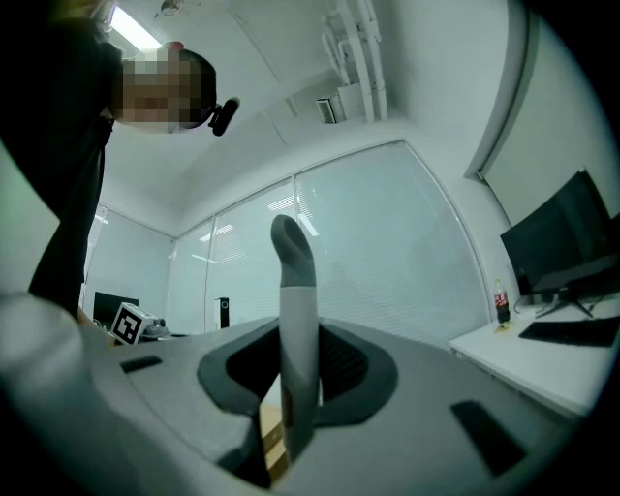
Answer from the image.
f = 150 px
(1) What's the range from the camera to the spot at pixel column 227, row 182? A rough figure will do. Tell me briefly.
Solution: 6ft.
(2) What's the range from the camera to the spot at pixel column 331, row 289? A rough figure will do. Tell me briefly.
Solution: 3ft.
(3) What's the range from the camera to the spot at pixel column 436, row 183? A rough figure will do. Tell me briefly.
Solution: 3ft.
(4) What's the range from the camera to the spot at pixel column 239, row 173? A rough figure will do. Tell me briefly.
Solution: 6ft.
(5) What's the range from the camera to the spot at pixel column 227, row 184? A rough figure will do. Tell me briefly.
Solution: 6ft.
